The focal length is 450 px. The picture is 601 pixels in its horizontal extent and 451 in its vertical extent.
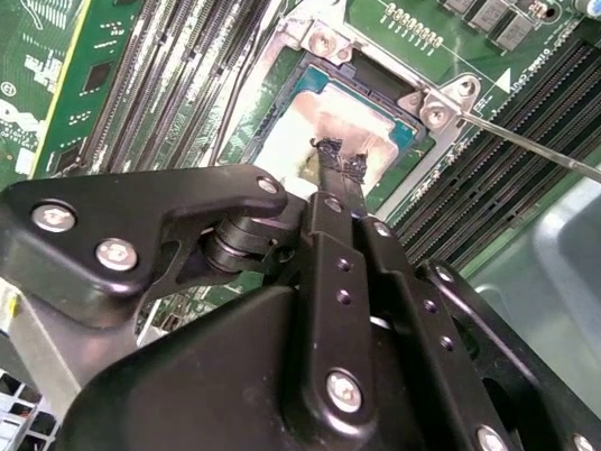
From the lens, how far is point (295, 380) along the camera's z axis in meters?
0.064

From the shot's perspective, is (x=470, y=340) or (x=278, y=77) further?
(x=278, y=77)

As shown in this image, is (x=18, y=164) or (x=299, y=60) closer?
(x=299, y=60)

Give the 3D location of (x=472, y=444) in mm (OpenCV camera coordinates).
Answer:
(25, 32, 65)

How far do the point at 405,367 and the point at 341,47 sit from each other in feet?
0.330

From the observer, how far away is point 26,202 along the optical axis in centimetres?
6.9

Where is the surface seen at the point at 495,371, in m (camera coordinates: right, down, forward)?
(0.044, 0.033, 0.103)

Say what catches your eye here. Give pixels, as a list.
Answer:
- thin locking lever [554, 159]

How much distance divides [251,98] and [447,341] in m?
0.105

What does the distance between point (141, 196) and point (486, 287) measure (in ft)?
0.521

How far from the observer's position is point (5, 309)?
72mm

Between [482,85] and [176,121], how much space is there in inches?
4.26

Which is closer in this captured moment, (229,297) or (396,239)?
(396,239)

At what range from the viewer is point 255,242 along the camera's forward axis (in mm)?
111

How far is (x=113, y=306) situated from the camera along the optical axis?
6.8cm

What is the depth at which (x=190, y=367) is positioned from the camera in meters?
0.062

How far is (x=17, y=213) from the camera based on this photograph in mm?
66

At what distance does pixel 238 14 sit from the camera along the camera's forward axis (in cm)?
13.8
